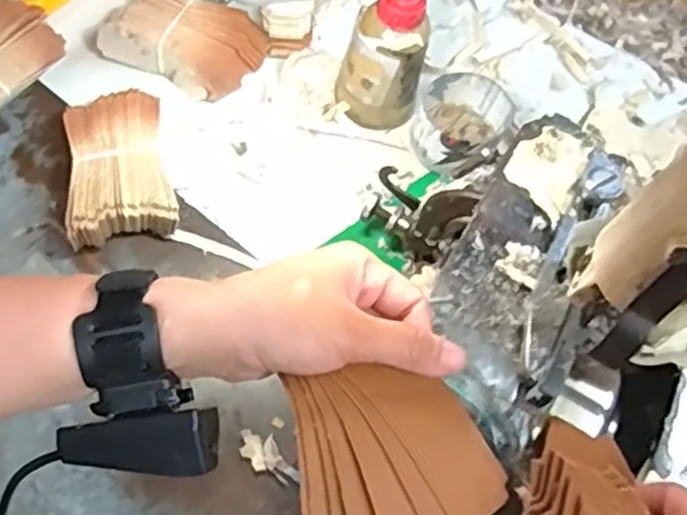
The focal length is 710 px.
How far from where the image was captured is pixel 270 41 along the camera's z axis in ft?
1.898

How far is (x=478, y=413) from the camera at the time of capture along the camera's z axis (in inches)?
14.44

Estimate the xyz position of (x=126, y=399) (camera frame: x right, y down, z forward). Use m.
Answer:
(-0.098, 0.064, 0.322)

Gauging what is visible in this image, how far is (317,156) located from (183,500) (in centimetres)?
27.1

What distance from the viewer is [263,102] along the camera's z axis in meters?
0.579

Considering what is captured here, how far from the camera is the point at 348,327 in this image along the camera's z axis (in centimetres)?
31.4

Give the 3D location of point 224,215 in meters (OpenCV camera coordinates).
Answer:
(-0.092, -0.032, 0.541)

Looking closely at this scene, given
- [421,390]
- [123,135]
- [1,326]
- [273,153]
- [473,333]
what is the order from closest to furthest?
[1,326] → [421,390] → [473,333] → [123,135] → [273,153]

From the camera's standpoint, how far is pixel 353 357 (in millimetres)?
321

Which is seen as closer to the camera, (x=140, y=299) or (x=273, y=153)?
(x=140, y=299)

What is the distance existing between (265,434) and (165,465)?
15.7cm

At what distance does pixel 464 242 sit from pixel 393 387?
0.361 feet

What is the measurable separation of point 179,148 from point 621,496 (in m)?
0.386

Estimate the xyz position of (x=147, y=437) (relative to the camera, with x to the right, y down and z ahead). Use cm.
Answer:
(-8.7, 8.0, 31.9)

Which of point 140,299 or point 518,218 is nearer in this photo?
point 140,299

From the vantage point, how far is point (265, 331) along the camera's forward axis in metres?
0.311

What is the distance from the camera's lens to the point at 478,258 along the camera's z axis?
400 millimetres

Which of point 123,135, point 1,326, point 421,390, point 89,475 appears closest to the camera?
point 1,326

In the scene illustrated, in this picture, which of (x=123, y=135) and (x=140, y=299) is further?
(x=123, y=135)

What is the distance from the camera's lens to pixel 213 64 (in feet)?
1.805

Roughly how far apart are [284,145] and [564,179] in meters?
0.228

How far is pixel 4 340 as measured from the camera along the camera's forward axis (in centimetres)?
28.9
